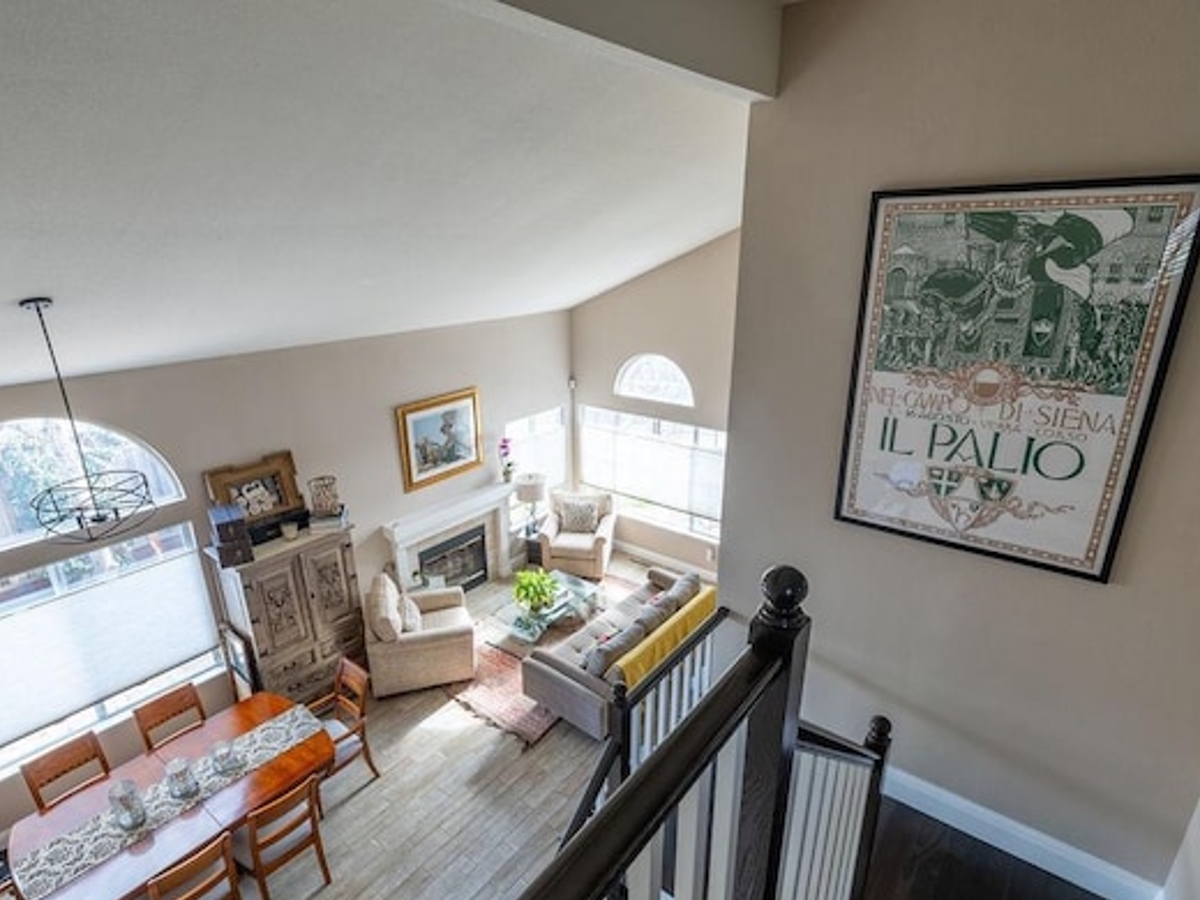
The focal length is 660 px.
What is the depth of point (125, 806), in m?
4.168
